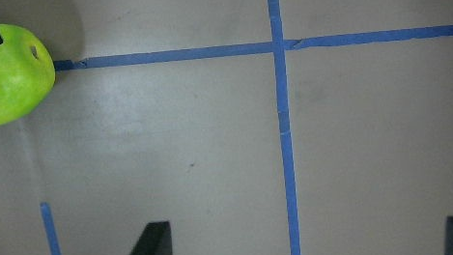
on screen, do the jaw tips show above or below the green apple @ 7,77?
The jaw tips appear below the green apple @ 7,77 in the picture.
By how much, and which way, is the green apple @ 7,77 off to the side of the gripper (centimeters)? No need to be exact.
That's 22 cm to the left.
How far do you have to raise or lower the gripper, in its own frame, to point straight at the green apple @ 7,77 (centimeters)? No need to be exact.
The gripper should go 3 cm up.
